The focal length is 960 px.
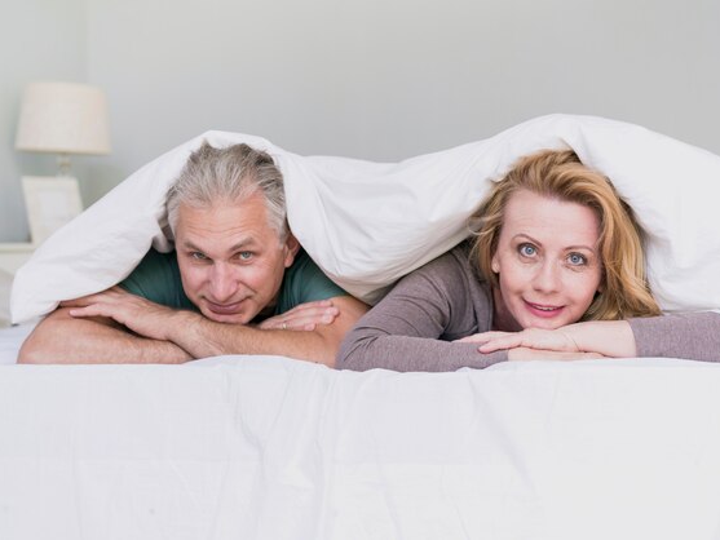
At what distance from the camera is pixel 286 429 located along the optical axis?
1159mm

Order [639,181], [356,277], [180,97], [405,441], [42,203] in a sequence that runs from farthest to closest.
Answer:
[180,97] → [42,203] → [356,277] → [639,181] → [405,441]

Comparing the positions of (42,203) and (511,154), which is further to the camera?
(42,203)

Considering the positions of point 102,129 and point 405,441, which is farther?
point 102,129

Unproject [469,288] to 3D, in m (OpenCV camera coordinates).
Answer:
(0.19, 0.03, 1.66)

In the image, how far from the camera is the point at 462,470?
1110 millimetres

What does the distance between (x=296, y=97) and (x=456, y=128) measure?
792 millimetres

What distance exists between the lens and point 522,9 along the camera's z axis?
13.6 feet

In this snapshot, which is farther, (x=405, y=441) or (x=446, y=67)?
(x=446, y=67)

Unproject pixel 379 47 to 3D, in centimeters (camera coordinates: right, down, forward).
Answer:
(9, -102, 435)

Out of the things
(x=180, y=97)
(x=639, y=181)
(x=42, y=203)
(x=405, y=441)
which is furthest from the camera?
(x=180, y=97)

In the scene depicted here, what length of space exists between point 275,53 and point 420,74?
73 centimetres

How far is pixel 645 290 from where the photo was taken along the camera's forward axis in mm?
1513

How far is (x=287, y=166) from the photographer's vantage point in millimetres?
1710

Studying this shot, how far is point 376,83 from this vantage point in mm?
4359

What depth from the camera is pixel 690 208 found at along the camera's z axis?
1.38 meters

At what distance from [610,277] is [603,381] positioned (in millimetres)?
427

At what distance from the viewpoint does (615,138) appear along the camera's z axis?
143cm

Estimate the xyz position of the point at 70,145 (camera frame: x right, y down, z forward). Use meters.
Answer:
(-1.20, -0.52, 3.98)

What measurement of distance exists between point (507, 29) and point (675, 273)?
2.94 meters

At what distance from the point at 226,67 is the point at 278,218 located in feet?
9.87

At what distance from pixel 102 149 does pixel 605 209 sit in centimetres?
306

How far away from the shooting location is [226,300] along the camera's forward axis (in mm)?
1798
